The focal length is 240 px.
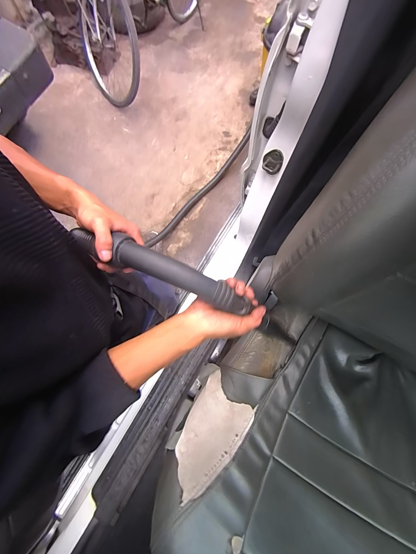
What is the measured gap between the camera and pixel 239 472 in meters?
0.369

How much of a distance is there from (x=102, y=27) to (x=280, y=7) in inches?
47.86

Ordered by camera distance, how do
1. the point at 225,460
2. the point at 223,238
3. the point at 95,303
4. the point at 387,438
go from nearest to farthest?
the point at 95,303, the point at 225,460, the point at 387,438, the point at 223,238

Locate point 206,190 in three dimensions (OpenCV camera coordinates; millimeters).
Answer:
(-12, -584, 1638)

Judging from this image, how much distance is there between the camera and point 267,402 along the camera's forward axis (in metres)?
0.429

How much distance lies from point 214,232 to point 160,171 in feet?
2.038

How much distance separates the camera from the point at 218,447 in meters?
0.378

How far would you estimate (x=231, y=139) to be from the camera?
6.070 feet

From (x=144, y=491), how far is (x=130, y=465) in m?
0.082

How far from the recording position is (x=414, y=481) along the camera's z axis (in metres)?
0.406

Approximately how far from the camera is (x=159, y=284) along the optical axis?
0.709 metres

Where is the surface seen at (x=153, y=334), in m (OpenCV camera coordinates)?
(-0.075, 0.080, 0.335)

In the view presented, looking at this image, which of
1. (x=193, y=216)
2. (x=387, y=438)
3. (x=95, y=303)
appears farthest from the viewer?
(x=193, y=216)

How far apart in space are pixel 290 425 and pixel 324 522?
129mm

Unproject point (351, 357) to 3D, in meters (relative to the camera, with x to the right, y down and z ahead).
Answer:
(0.283, 0.159, 0.481)

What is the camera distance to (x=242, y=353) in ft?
1.509

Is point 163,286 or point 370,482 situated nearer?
point 370,482

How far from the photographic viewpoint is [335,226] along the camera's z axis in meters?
0.248

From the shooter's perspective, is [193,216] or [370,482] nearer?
[370,482]

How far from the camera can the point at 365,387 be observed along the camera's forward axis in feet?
1.518

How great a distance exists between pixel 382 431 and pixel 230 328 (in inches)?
14.84

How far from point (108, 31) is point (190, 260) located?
1.757 m

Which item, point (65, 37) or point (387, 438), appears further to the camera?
point (65, 37)
